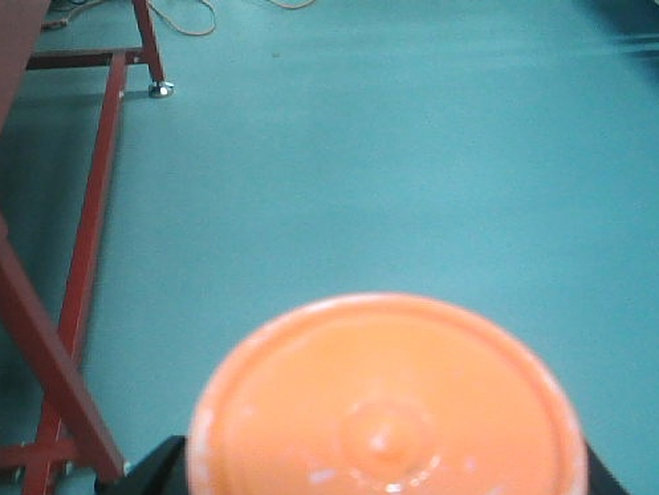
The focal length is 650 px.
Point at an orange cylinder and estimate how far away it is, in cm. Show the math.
Position in the image: (386, 458)
Opposite edges: (187, 465), (586, 465)
Span in the image = 586 - 187 = 399 px
Real span ≈ 5.7 cm
Depth = focal length · real span / span in the image = 650 · 5.7 / 399 = 9.3 cm
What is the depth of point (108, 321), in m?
1.469
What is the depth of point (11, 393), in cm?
135.1
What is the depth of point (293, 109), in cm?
202.5
